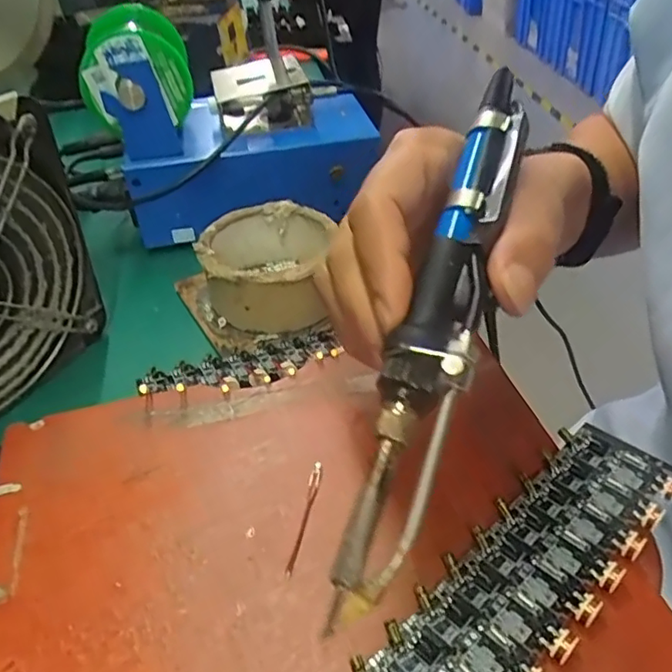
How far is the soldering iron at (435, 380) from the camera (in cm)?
19.4
